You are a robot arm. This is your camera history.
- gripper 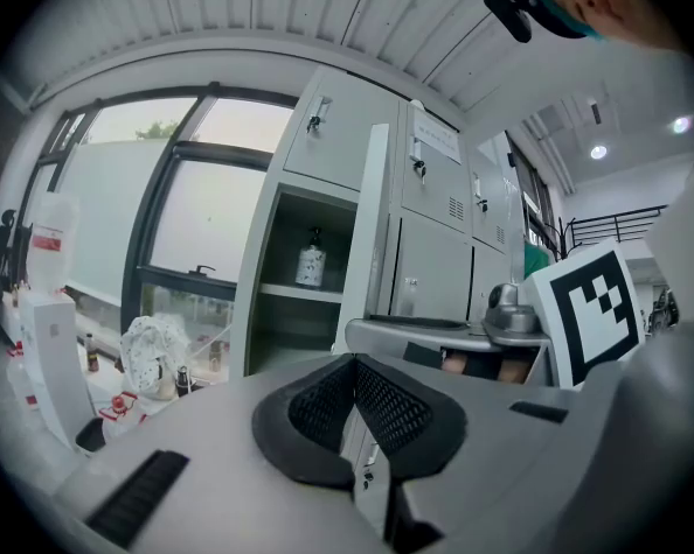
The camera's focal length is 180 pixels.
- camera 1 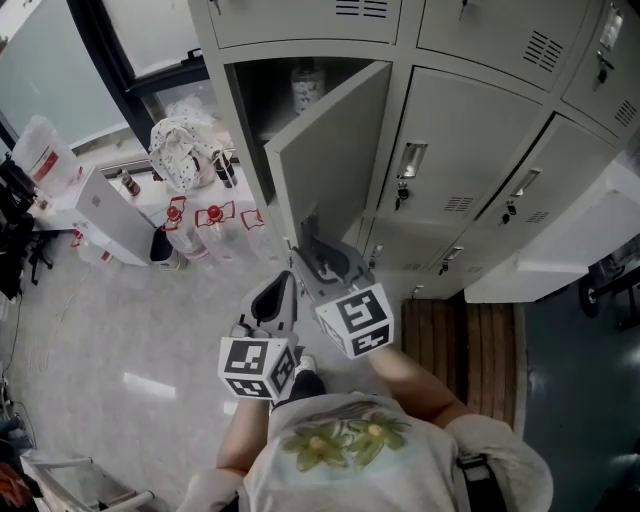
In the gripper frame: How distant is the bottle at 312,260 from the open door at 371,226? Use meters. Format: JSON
{"estimate_m": 0.318}
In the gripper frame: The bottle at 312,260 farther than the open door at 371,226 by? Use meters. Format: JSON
{"estimate_m": 0.298}
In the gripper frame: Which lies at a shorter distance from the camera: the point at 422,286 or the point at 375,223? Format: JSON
{"estimate": "point at 375,223"}
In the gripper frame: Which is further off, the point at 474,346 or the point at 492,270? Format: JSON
{"estimate": "point at 492,270"}
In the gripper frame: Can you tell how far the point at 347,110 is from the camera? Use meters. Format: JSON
{"estimate_m": 0.367}
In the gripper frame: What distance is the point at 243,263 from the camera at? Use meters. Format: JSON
{"estimate_m": 0.306}
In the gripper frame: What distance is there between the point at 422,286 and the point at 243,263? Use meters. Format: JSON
{"estimate_m": 0.406}
